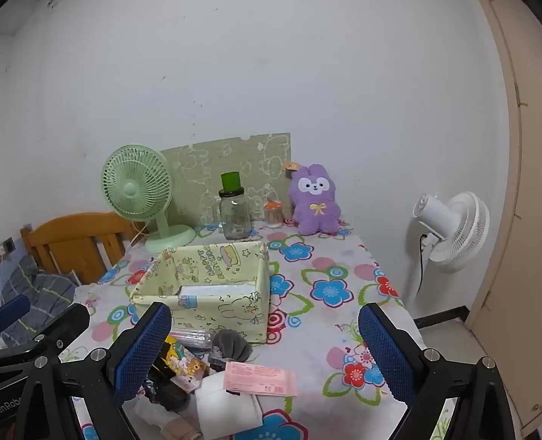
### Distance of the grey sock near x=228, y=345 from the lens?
26.3cm from the camera.

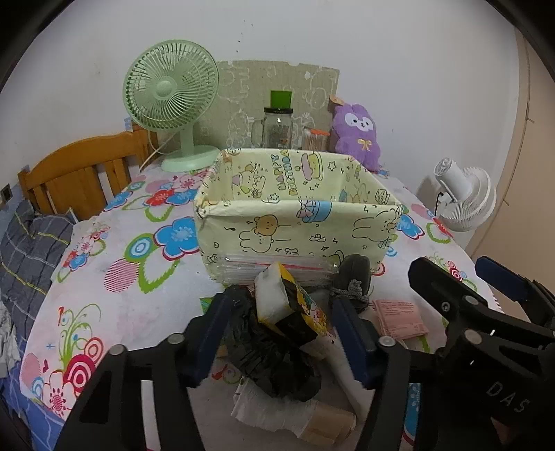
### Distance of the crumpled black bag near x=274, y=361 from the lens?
11.8cm from the camera.

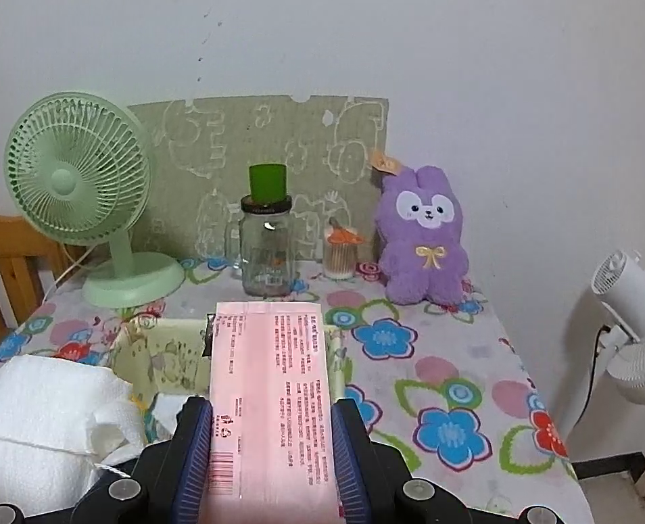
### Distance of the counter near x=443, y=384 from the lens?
43.8cm from the camera.

